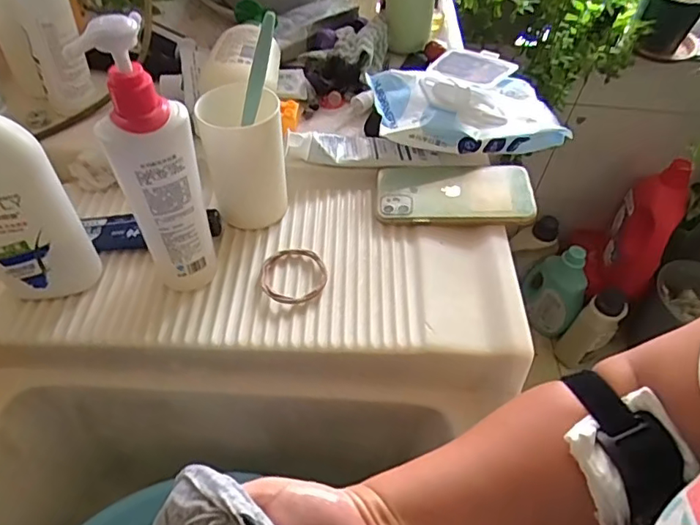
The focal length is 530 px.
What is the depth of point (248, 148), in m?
0.447
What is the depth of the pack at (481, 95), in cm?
57.5
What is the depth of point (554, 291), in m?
1.537
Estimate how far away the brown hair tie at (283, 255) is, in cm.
46.6
